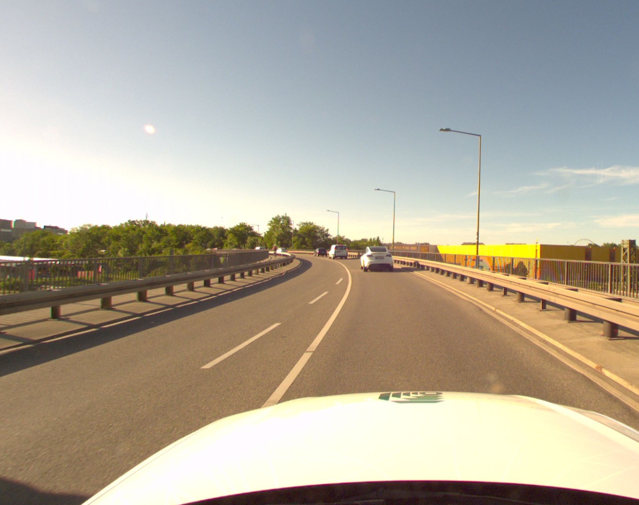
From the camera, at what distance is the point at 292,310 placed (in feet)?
32.3

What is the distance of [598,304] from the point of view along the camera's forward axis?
16.5ft

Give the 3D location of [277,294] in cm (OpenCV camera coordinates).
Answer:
(-127, 138, 1377)

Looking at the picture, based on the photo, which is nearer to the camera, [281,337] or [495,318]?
[281,337]

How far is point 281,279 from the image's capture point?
2002 cm

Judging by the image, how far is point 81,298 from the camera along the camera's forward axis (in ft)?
31.6

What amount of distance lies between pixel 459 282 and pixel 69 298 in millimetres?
11881

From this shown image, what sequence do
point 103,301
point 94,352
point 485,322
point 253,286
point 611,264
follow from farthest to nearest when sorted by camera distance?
point 253,286 > point 103,301 > point 611,264 > point 485,322 > point 94,352

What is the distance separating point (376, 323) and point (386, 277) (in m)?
11.8

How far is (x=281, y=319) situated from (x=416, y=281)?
9.44m

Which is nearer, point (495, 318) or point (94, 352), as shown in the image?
point (94, 352)

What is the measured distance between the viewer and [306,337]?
6.68 meters

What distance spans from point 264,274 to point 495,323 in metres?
17.0

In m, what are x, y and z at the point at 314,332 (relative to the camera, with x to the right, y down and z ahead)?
(-0.03, 1.41, 7.15)

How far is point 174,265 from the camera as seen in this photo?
64.0 ft

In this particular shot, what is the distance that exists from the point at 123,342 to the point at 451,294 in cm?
829

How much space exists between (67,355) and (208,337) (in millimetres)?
1851

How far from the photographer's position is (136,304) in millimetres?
11521

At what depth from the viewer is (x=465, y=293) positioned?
11658 mm

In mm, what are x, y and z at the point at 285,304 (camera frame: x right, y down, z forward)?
(-791, 1397, 11052)

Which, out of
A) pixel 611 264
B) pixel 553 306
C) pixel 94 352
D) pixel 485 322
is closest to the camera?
pixel 94 352

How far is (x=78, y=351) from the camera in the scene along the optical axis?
685cm

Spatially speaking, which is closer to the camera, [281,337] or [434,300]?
[281,337]
